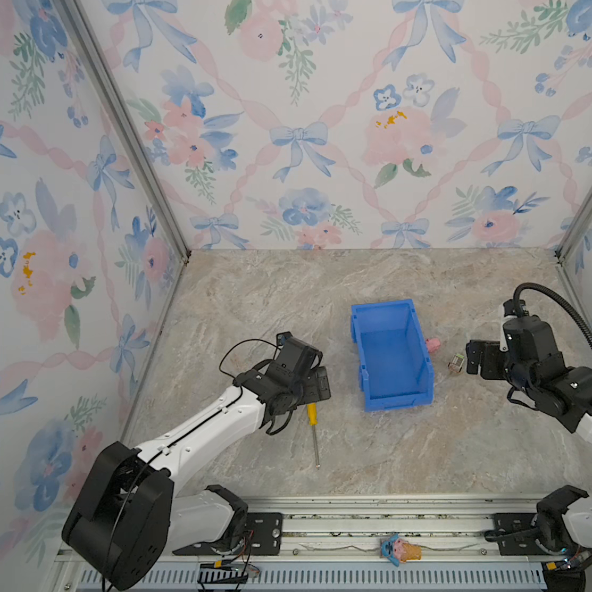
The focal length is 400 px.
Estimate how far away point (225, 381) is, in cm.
96.2
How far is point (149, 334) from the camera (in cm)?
108.3
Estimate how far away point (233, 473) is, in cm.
83.1
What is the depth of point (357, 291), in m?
1.136
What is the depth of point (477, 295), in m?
1.128
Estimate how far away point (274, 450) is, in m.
0.859
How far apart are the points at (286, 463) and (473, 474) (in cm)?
39.2
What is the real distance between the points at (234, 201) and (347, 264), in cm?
36.9
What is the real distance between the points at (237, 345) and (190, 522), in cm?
28.4
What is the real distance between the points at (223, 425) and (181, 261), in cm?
86.6
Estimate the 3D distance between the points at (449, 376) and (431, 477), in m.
0.242
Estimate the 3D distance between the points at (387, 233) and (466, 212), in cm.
23.6
